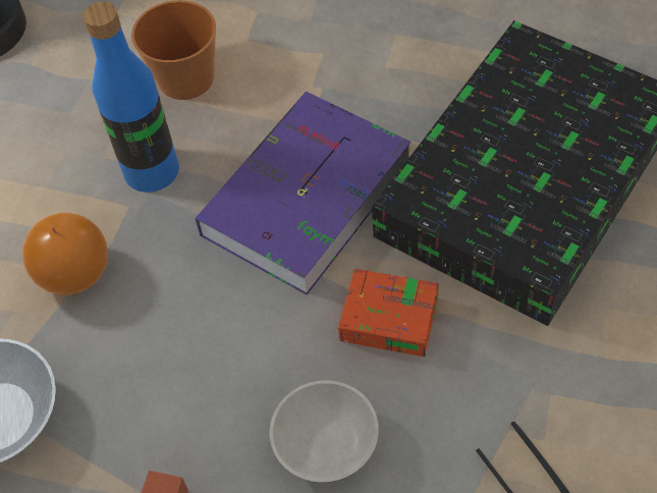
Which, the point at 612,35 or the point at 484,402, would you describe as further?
the point at 612,35

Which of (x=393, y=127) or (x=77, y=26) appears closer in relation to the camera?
(x=393, y=127)

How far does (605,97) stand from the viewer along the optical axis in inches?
44.04

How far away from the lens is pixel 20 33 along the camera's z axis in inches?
50.57

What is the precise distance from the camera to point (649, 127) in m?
1.094

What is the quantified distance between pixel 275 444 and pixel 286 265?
0.183m

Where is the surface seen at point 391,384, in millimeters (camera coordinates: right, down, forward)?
(59, 129, 1018)

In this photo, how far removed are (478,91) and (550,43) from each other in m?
0.104

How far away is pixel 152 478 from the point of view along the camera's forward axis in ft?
3.116

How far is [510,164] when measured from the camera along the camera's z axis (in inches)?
42.49

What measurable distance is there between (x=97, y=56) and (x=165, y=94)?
21.8 cm

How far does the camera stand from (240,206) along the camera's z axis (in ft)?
3.608

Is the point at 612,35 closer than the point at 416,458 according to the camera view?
No

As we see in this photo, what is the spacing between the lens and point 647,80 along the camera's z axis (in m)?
1.127

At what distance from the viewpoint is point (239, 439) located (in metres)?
0.997

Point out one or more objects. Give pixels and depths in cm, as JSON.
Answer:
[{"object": "cup", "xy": [175, 41], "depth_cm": 123.8}, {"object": "bottle", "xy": [129, 105], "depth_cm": 104.3}, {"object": "book", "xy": [304, 192], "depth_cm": 110.5}]

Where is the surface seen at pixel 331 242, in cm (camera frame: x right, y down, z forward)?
(0.3, -0.3, 106.9)

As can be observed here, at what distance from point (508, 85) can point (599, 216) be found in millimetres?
184
